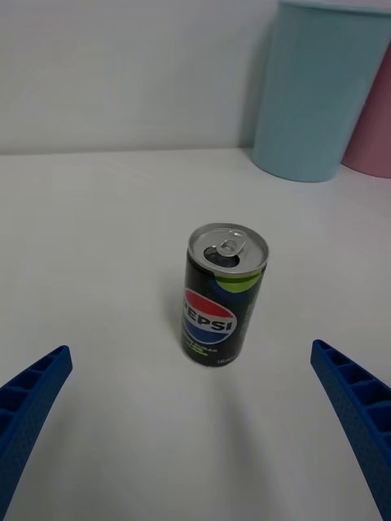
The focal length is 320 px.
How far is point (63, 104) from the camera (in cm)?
50.1
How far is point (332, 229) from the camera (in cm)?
41.1
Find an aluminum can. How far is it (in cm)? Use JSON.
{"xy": [222, 297], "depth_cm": 19.9}
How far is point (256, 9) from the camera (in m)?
0.476
